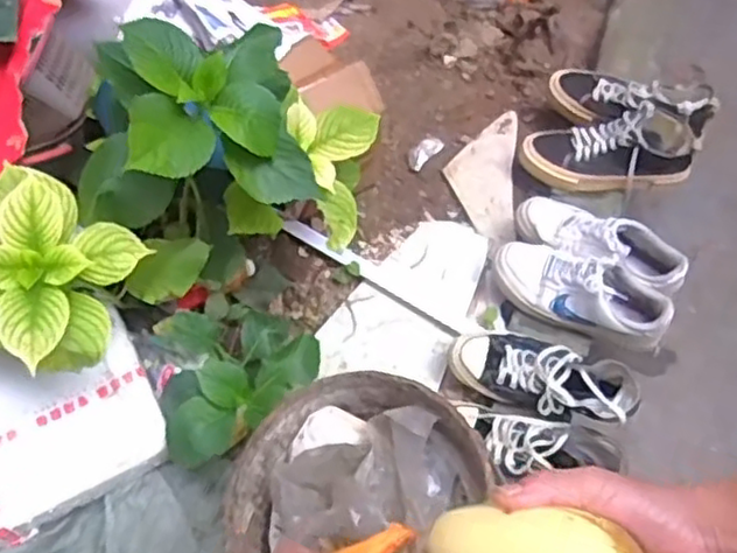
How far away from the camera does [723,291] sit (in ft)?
4.81

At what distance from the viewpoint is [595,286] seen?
1.13 meters

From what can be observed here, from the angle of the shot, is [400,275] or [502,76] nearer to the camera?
[400,275]

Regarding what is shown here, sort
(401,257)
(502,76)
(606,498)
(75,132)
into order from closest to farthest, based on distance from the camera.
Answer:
1. (606,498)
2. (75,132)
3. (401,257)
4. (502,76)

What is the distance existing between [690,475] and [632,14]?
2.814 feet

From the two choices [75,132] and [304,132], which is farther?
[75,132]

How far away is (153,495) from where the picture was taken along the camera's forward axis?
1.10 meters

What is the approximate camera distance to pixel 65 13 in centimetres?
121.8

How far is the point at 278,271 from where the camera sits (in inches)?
50.99

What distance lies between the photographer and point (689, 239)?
149.8cm

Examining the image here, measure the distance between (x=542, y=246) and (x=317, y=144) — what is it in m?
0.41

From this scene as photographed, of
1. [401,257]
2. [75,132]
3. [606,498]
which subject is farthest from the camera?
[401,257]

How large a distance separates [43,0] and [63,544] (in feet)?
2.69

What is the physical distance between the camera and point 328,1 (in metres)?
1.57

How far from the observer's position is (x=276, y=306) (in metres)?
1.29

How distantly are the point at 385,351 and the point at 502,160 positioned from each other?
0.42m

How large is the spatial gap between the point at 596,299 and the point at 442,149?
438mm

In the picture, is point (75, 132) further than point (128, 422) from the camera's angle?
Yes

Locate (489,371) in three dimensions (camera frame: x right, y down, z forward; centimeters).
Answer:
(17.6, 13.7, 114.5)

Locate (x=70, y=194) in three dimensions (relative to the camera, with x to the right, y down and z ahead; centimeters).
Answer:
(-36.7, -10.1, 92.6)

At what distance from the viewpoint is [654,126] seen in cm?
125.5

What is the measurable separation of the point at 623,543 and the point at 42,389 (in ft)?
2.95

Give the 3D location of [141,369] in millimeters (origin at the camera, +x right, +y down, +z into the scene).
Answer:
(-333, 135, 1128)
